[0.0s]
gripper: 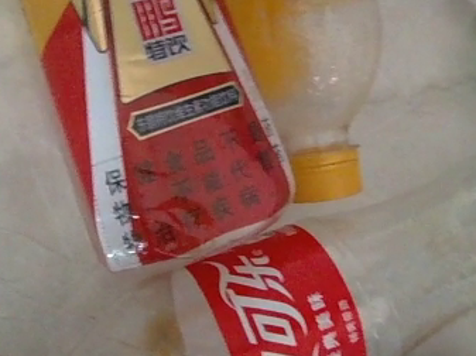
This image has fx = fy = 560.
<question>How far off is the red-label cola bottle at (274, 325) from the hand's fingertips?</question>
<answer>8.5cm</answer>
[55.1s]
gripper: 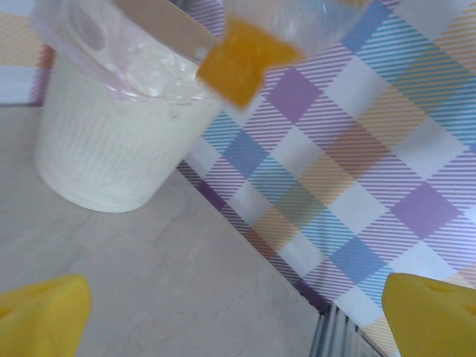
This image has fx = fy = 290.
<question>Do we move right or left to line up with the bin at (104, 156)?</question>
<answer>Left</answer>
